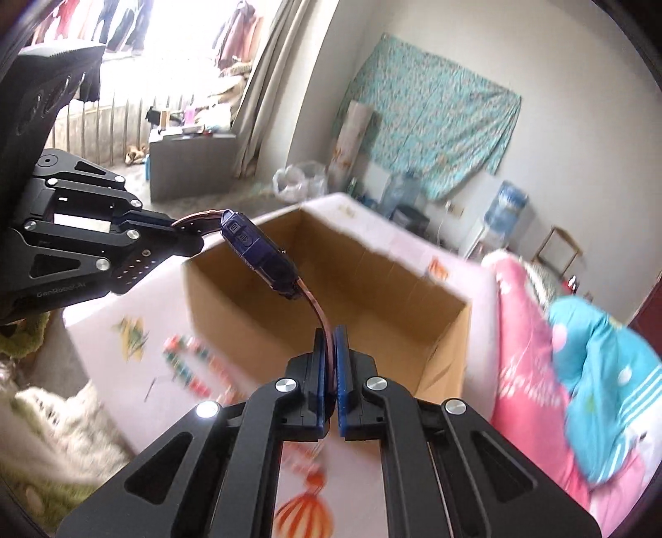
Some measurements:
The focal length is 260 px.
Operator: From the camera, how far is point (365, 400) in cm? Number only.
Robot: 7.3
Operator: From the camera, how far is point (401, 302) in cm? Number only.
Robot: 35.7
Operator: From the camera, how far is point (543, 277) in cm? Number only.
Robot: 59.2
Operator: From the camera, how far is point (429, 133) in cm? Number only.
Robot: 163.9
Operator: From the camera, how far is point (491, 246) in cm? Number only.
Robot: 164.4
Operator: From the camera, how far is point (296, 239) in cm? Number only.
Robot: 39.4
Operator: Is point (214, 176) less than 100 cm out from the lens? (yes/no)
Robot: no
Operator: Estimate, in the real 3D scene, the distance from point (429, 133) to point (214, 176). I need it in cm. Number only.
Robot: 160.3
